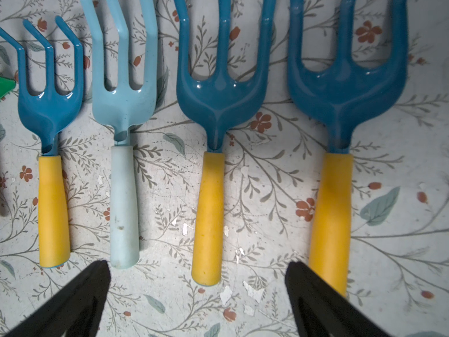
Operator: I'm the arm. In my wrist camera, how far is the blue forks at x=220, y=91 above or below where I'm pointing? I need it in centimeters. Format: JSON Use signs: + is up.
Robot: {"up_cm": 6.5}
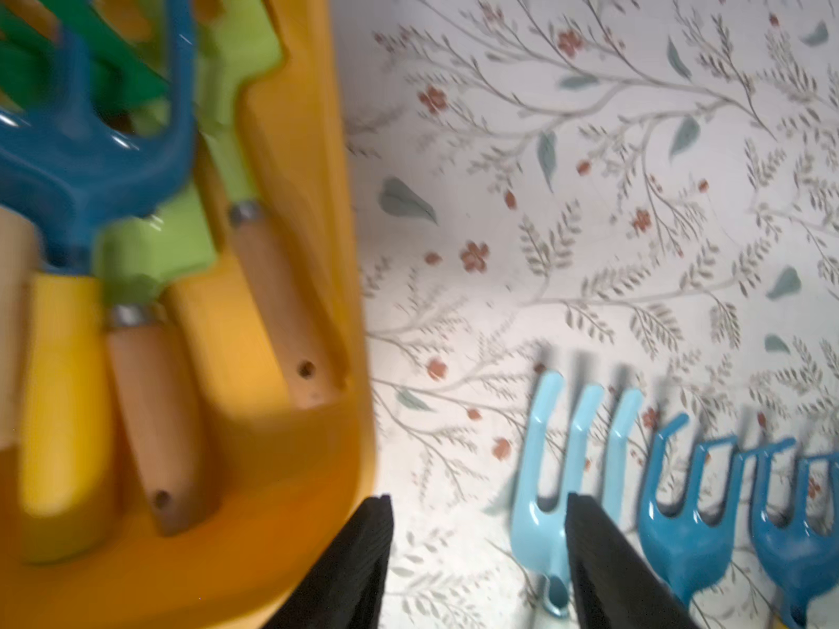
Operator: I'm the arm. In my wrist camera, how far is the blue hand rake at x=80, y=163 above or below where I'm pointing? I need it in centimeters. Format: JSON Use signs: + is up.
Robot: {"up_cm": 7.5}
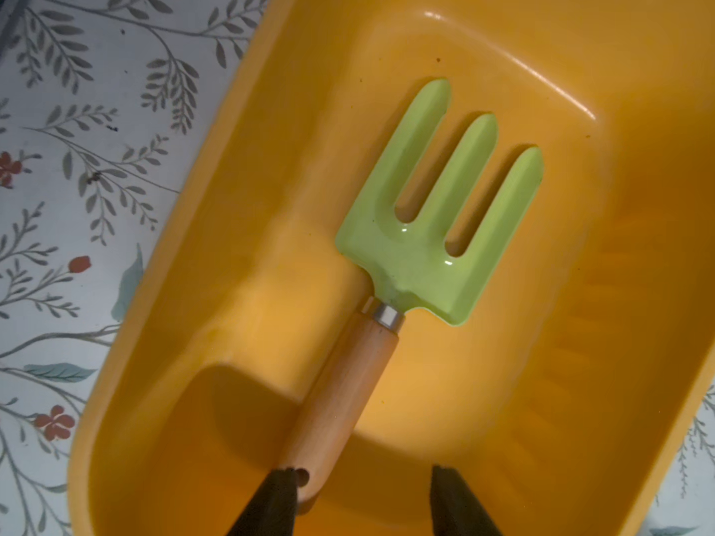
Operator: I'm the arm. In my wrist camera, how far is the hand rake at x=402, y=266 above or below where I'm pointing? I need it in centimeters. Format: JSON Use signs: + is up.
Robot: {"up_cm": 3.0}
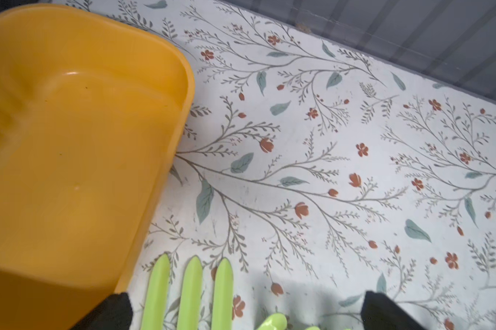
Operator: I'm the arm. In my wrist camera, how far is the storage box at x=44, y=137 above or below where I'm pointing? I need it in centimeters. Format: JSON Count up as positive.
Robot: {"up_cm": 0.7}
